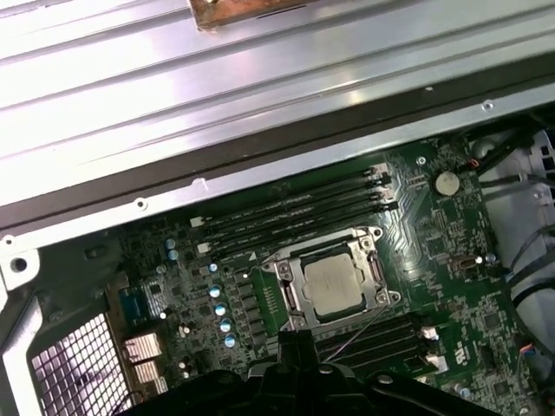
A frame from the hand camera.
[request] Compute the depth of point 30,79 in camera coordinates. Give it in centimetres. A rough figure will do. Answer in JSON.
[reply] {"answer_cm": 29}
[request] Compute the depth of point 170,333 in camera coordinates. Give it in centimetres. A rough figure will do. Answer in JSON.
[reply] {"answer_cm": 27}
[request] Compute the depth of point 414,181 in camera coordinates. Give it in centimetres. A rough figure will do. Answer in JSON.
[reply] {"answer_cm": 28}
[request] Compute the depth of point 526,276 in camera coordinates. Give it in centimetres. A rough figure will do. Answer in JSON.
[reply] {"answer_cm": 25}
